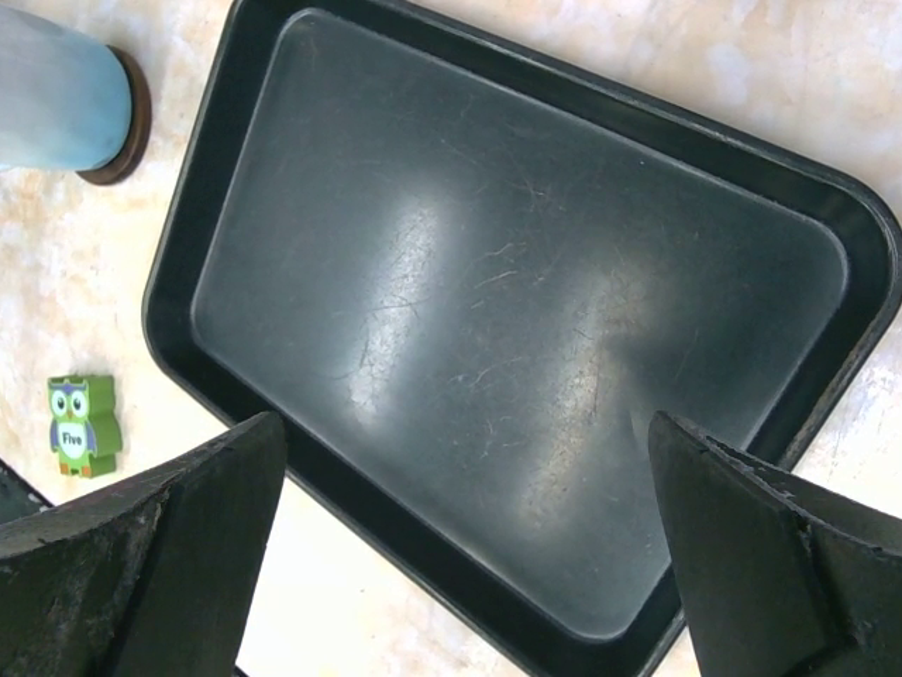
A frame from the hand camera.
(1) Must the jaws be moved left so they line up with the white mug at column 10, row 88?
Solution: yes
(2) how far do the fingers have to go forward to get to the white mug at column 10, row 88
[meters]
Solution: approx. 0.230 meters
